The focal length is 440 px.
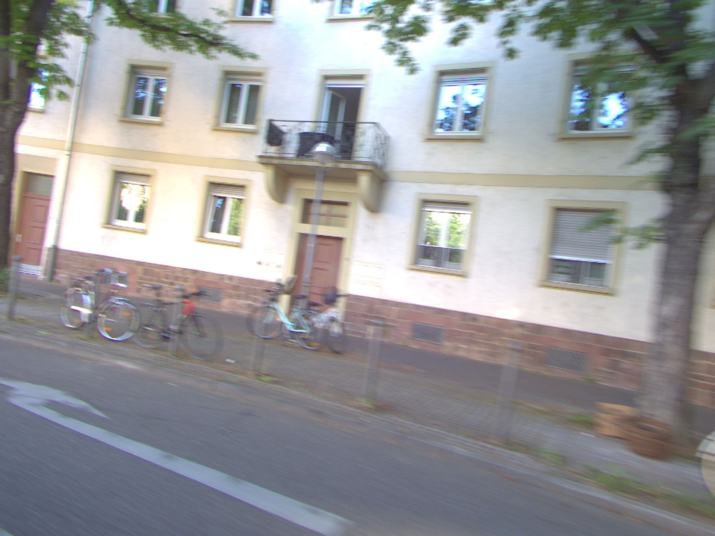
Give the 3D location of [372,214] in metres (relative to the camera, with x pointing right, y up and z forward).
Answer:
(0.38, 1.27, 11.00)

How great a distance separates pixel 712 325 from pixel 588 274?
224 cm

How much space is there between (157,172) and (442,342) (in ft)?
30.6

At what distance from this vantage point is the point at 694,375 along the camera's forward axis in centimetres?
490

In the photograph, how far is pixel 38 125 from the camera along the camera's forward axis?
45.5 ft

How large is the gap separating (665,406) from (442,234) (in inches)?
242

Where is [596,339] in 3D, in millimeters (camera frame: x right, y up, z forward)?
(4714, -1348, 8334)

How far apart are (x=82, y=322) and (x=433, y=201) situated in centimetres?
730

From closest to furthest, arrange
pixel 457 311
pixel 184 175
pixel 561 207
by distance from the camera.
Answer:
pixel 561 207
pixel 457 311
pixel 184 175

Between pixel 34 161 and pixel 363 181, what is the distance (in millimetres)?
10566

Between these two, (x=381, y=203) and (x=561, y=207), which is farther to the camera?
(x=381, y=203)

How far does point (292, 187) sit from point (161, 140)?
432cm

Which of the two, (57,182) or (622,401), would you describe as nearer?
(622,401)

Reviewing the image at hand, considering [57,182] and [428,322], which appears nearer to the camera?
[428,322]

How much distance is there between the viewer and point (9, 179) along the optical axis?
9940mm

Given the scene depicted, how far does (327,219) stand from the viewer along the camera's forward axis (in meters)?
11.7

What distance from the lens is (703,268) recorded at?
4898 millimetres

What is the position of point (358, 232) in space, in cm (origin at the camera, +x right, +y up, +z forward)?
(5, 85, 1115)

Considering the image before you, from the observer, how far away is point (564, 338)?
865 cm

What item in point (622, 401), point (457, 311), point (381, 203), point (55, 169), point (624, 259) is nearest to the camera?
point (622, 401)

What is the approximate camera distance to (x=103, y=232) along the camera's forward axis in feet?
43.9

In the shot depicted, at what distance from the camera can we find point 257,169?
40.3 ft

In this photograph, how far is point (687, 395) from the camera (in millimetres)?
4849
